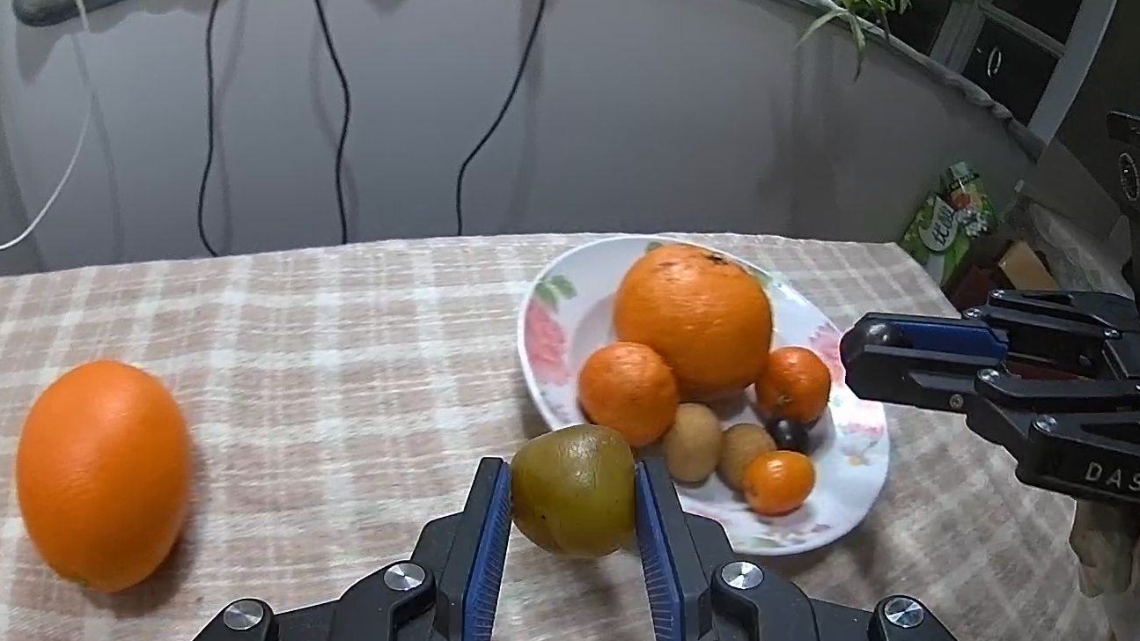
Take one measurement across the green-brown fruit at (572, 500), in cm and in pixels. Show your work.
Real size ≈ 3.1 cm
Edge pixels: (572, 426), (572, 557)
Size in pixels = 557 − 426 = 131 px
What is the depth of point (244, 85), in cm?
33.5
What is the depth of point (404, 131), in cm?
42.4
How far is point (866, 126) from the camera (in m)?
0.600
